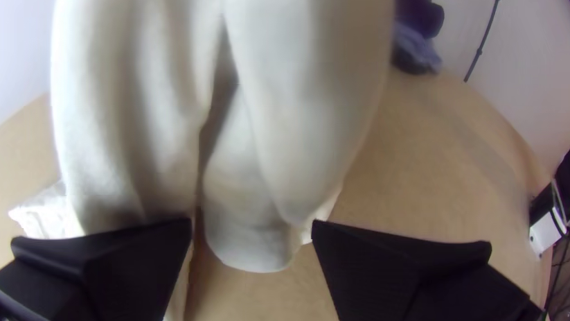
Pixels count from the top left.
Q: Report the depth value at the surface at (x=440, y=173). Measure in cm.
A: Around 21.9 cm.
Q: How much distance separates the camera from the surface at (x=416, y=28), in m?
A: It's 0.322 m away.
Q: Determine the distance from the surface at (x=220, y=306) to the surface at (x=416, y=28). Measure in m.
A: Somewhere around 0.463 m.
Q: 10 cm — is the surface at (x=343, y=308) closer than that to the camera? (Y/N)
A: Y
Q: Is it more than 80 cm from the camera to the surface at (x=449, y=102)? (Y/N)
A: N
